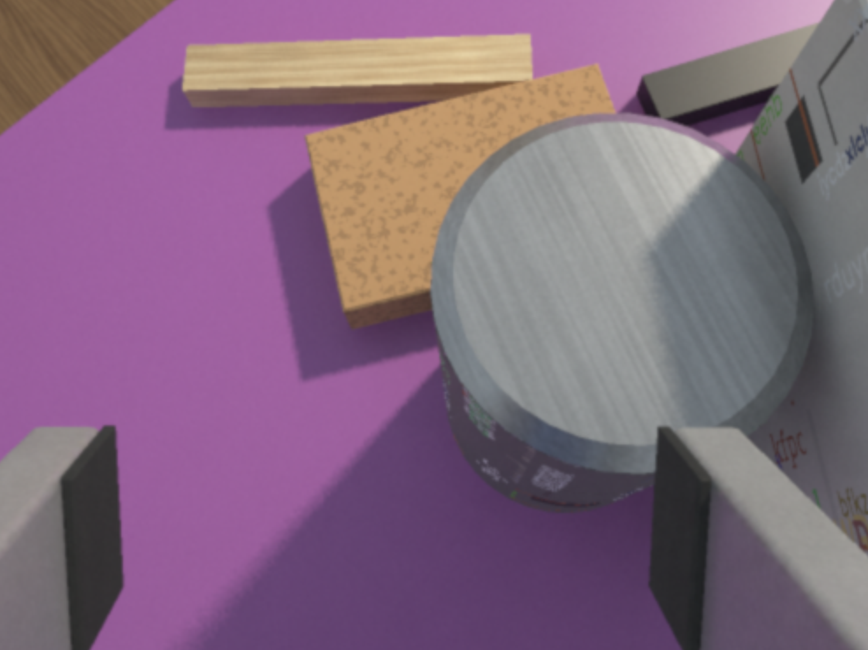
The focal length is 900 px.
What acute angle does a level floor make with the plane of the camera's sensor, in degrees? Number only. 15
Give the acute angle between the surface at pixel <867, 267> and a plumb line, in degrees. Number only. 0
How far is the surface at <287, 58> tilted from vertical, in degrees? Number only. 90
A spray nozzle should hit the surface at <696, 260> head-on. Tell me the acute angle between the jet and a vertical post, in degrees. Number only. 0
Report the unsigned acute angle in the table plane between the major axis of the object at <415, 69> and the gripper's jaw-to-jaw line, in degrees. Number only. 1
